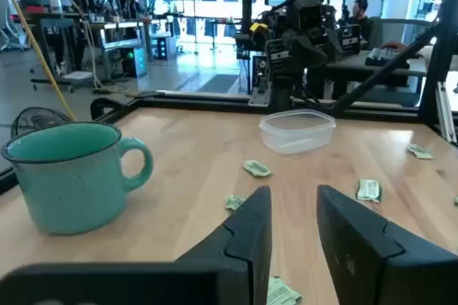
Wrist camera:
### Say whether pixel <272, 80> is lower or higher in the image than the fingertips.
In the image, pixel <272, 80> appears higher than the fingertips.

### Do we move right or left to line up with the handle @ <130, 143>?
left

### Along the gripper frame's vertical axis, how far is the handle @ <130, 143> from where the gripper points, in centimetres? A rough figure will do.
Go 7 centimetres down.

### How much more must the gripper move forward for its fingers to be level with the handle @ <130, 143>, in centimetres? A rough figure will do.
Still 24 centimetres.

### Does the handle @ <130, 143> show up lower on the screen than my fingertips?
No.

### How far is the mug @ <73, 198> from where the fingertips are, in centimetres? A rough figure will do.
approx 29 centimetres

